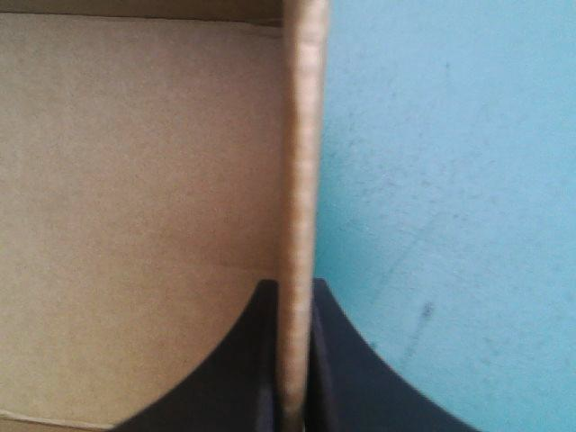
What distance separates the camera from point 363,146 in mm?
264

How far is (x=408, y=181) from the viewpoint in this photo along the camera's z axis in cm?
26.3

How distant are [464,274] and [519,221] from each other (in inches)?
1.71

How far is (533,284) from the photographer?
0.855ft

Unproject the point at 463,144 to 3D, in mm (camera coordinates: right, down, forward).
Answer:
(103, -29, 259)

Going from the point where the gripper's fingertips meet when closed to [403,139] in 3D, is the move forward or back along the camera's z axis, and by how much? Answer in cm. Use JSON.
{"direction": "forward", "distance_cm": 13.9}

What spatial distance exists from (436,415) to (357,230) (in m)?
0.204

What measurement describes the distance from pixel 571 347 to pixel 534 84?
0.154 meters

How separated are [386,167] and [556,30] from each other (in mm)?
120

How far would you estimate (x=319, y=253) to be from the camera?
26.9cm

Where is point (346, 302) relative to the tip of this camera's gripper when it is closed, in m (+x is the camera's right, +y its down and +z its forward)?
(0.034, 0.033, 0.147)

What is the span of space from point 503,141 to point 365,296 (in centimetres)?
12.0

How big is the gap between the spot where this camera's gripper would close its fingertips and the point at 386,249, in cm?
15.5

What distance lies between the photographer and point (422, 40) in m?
0.257

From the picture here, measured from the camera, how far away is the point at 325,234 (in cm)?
26.8

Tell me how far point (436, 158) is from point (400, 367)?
0.414 ft

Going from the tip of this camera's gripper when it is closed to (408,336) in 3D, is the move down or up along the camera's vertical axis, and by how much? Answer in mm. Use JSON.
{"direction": "down", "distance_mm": 52}

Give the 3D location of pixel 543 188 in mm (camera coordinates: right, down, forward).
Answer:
(147, -4, 258)

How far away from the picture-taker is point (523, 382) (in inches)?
10.36

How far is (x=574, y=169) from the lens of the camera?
0.256 m

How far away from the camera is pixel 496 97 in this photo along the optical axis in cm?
25.6

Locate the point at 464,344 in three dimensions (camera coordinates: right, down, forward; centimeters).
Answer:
(10.5, 8.8, 26.5)
